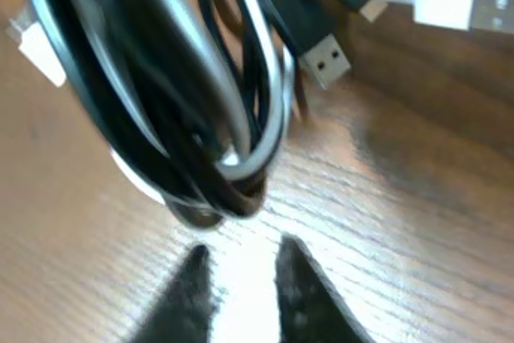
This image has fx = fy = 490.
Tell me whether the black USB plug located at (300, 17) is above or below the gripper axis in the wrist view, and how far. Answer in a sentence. Moving 0.040 m up aligns it.
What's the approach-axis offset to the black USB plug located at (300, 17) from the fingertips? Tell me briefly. About 0.064 m, forward only.
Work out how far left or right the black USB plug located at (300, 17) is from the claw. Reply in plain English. 0.018 m right to line up with the black USB plug located at (300, 17).
